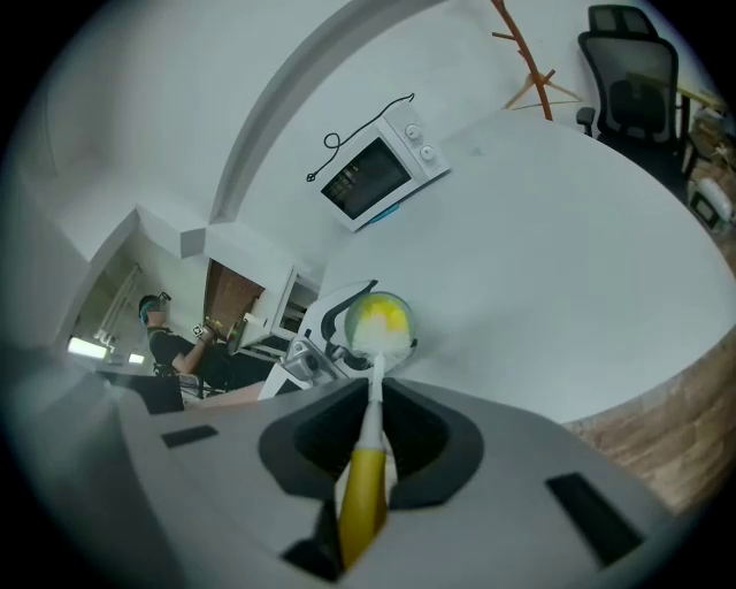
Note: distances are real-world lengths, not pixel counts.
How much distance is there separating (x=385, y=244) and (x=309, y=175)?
0.40m

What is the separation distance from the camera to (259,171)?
82.2 cm

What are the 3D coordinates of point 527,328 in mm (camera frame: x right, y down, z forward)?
(211, 50, 189)

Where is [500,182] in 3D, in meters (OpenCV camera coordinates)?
(0.301, -0.259, 0.315)

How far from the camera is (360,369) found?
19.9 centimetres

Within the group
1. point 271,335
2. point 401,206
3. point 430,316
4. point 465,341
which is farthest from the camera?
point 271,335

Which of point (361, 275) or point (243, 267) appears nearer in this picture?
point (361, 275)

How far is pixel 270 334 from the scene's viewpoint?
1013 mm

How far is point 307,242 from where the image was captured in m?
1.29

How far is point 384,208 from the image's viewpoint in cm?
57.1

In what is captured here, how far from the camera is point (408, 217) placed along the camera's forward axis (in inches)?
19.23

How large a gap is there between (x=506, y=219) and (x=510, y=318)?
20.1 centimetres

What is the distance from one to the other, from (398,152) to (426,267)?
33.7 centimetres

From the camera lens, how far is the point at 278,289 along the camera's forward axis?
124.1cm

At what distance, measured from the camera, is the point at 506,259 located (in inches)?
9.81

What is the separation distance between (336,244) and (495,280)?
0.66 m

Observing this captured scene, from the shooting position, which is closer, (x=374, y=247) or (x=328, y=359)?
(x=328, y=359)

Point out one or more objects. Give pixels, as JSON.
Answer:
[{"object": "brush", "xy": [366, 482]}]
